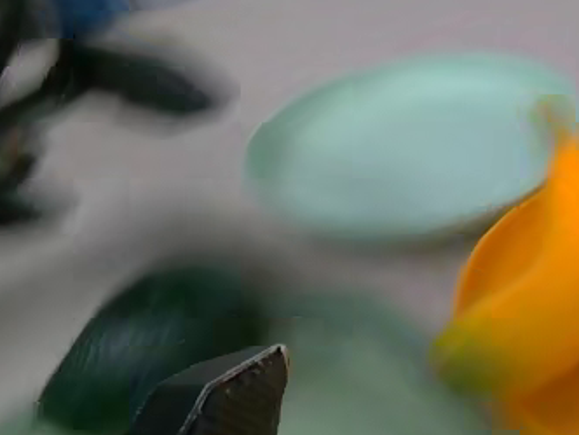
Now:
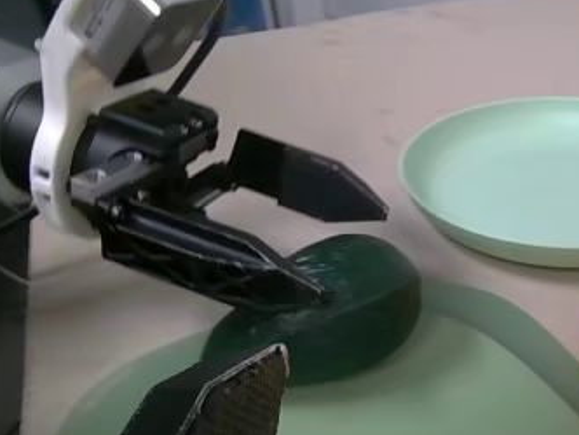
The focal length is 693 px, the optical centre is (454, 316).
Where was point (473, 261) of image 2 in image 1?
[331, 252]
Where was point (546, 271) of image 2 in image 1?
[408, 250]
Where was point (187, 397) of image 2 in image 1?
on the gripper
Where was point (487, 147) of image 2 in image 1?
[338, 123]
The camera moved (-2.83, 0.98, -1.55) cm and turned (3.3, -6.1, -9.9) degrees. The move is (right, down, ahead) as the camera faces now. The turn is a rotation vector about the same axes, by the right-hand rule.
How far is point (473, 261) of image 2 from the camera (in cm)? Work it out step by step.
Match in image 1: (331, 252)
Lens distortion: small
Corrected for the turn = (331, 252) rotated by (-3.3, 6.1, 9.9) degrees = (415, 279)
Parallax in x = 415 - 473 = -58 px
Pixels from centre = 415 - 454 = -39 px
Depth = (focal length * move right - pixels from centre * move ahead) / parallax = (693 * (-2.83) - (-39) * (-1.55)) / (-58) = (-1961.19 - 60.45) / (-58) = -2021.64 / (-58) = 34.9 cm
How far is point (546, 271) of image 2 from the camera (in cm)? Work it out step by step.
Match in image 1: (408, 250)
Lens distortion: small
Corrected for the turn = (408, 250) rotated by (-3.3, 6.1, 9.9) degrees = (490, 289)
Parallax in x = 490 - 546 = -56 px
Pixels from centre = 490 - 454 = 36 px
Depth = (focal length * move right - pixels from centre * move ahead) / parallax = (693 * (-2.83) - 36 * (-1.55)) / (-56) = (-1961.19 - (-55.8)) / (-56) = -1905.39 / (-56) = 34.0 cm
